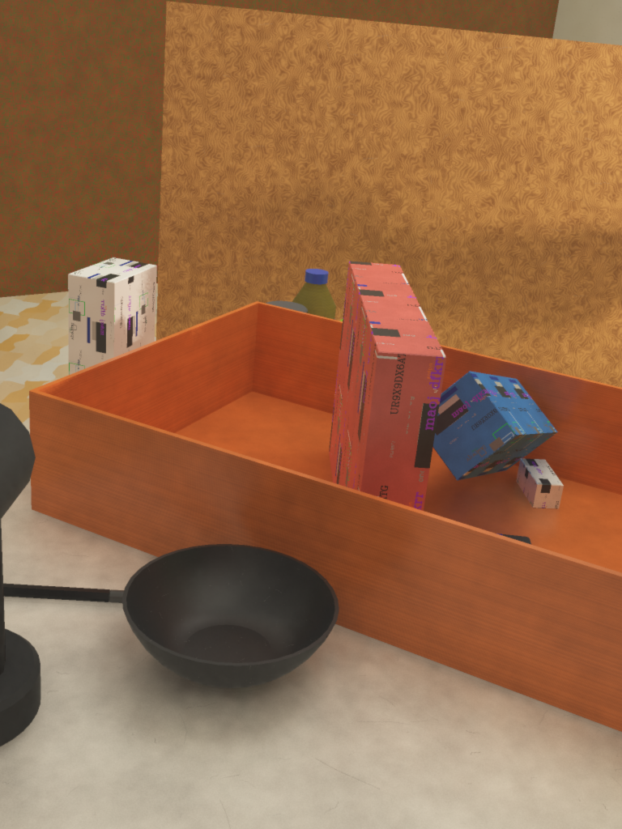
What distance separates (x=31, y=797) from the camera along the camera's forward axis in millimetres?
592

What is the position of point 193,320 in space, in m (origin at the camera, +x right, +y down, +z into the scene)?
(-0.189, -0.151, 1.561)

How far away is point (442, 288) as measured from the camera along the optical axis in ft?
4.92

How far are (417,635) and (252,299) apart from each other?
2.881 ft

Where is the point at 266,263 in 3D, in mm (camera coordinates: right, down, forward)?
(-69, -235, 1514)

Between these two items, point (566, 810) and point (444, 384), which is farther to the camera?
point (444, 384)

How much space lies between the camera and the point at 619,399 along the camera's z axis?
3.362 feet

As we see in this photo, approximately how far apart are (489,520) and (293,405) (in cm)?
33.2

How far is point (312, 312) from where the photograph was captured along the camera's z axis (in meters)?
1.26

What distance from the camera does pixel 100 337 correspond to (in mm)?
1064

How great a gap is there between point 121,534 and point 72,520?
0.06m

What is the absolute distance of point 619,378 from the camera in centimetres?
152.1

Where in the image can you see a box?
[385,388]

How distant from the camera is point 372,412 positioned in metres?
0.76

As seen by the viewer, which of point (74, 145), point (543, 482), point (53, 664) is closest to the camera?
point (53, 664)

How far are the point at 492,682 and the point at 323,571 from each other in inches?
6.10

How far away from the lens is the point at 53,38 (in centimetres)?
338.3

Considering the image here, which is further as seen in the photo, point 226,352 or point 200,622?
point 226,352
